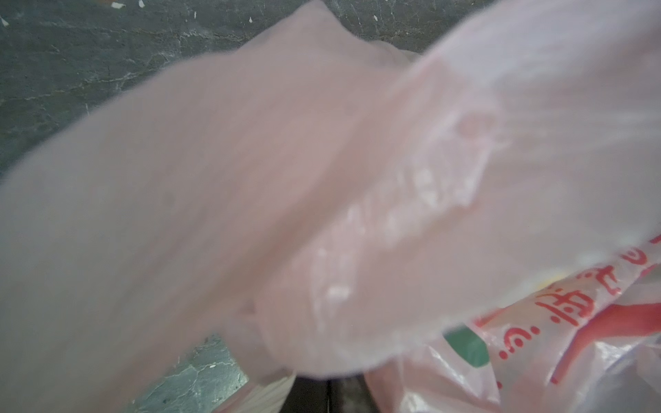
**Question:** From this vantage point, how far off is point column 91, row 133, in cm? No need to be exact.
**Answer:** approx. 15 cm

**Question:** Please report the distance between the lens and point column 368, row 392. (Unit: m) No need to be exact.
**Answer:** approx. 0.06 m

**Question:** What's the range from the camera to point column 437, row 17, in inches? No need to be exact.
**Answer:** approx. 10 in

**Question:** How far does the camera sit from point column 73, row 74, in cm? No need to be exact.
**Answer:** approx. 15 cm

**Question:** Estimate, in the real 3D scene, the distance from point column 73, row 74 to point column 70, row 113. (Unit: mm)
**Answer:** approx. 24 mm

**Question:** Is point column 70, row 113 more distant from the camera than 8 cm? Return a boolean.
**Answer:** true

